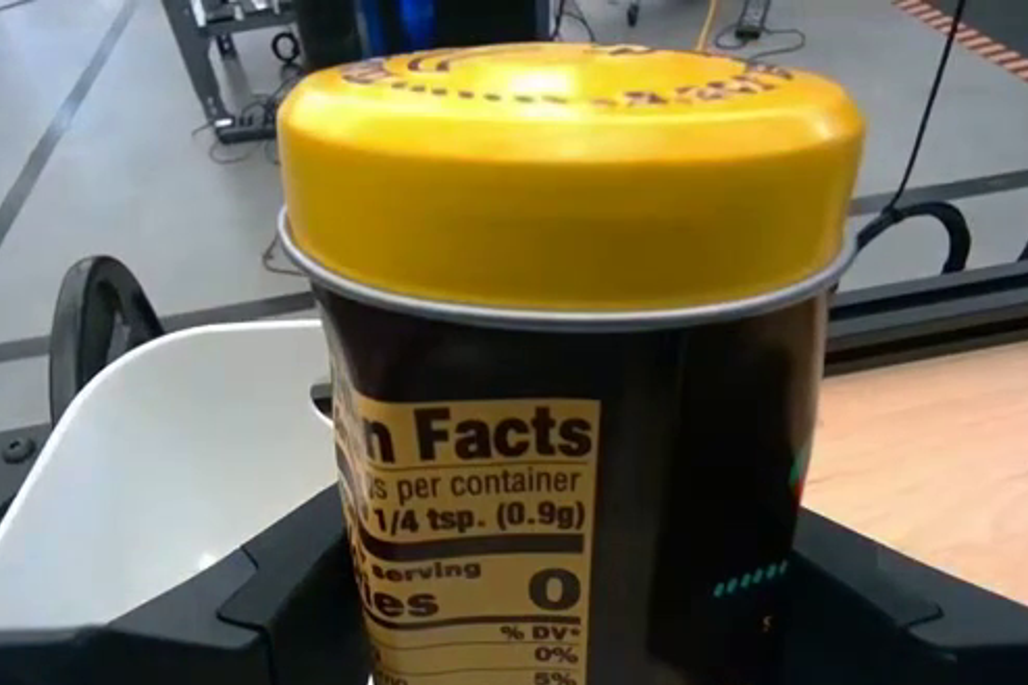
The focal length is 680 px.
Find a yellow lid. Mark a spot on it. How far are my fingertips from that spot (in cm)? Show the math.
Where the fingertips would meet: pixel (526, 500), depth ≈ 11.0 cm
Yellow lid: pixel (556, 178), depth ≈ 4.8 cm
Ahead = object depth − fingertip depth = 4.8 − 11.0 = -6.2 cm
Right of the fingertips ≈ -0.3 cm
Down from the fingertips ≈ -3.4 cm
Distance = √(ahead² + right² + down²) = √((-6.2)² + (-0.3)² + (-3.4)²) = 7.1 cm
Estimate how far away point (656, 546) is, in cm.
6.4
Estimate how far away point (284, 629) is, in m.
0.06
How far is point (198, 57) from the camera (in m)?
2.22
